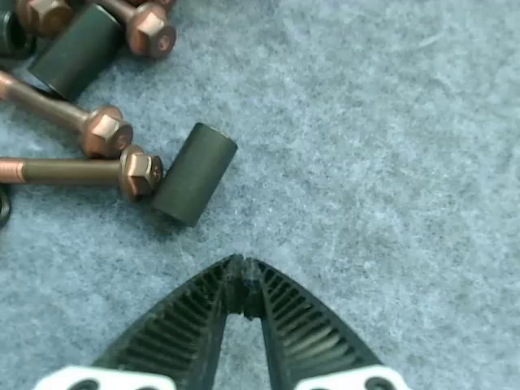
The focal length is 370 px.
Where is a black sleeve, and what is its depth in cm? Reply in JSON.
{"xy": [194, 175], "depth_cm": 12.4}
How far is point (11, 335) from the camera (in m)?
0.130
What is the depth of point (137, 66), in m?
0.145
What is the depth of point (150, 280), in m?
0.134
